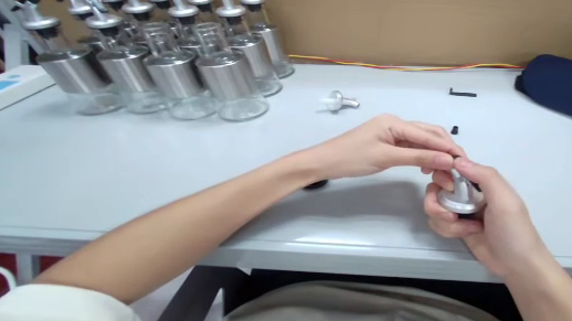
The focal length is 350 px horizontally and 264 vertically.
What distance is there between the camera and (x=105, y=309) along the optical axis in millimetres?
277

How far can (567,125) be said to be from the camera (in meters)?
0.337

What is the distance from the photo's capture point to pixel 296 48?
54.8 cm

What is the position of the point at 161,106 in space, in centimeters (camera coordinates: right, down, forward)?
(-15.9, -10.0, 50.6)

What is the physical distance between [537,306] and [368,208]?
0.473ft

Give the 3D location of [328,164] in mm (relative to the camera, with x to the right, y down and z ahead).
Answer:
(33, 3, 267)

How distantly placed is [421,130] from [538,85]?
0.908 ft

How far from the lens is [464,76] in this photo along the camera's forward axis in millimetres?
455

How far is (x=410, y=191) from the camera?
0.311m

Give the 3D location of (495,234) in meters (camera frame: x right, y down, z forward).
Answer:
(0.135, 0.064, 0.216)

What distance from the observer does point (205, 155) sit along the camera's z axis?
51.2 centimetres

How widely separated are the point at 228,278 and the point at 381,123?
389 mm

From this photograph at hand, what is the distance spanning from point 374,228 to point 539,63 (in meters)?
0.361

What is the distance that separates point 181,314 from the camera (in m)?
0.446

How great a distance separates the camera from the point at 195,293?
1.555ft

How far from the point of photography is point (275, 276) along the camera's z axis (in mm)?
579
